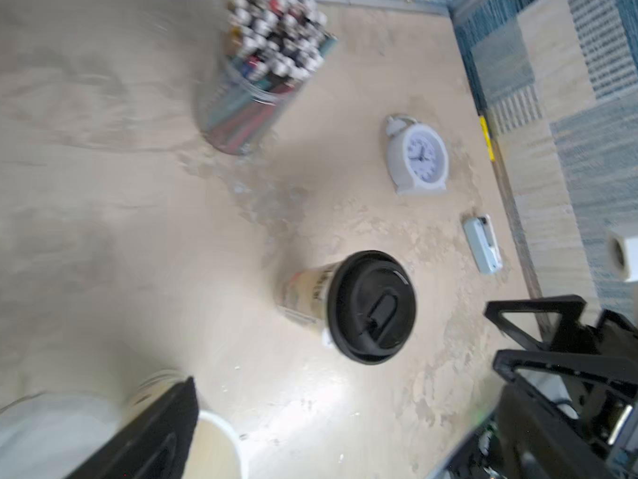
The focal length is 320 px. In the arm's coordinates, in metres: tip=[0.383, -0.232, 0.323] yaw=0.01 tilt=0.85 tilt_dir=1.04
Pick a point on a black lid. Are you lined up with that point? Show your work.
Black lid: at (370, 293)
Where the gripper would land if it went straight down: (208, 330)
Offset right in the image ~ 0.089 m
Offset up in the image ~ 0.034 m
Image right, in the arm's axes = (cos(yaw), sin(yaw)) = (cos(0.01), sin(0.01)) = (1.000, 0.010)
Image up, in the arm's axes = (-sin(yaw), cos(yaw)) = (-0.010, 1.000)
Move = offset right * image right + offset up * image up = 0.089 * (1.000, 0.010) + 0.034 * (-0.010, 1.000) = (0.089, 0.035) m
Target = tip + move = (0.383, -0.232) + (0.089, 0.035) = (0.472, -0.197) m
Length of the move = sqrt(0.089**2 + 0.035**2) = 0.096 m
Lined up (within 0.02 m)? 0.096 >= 0.02, so no
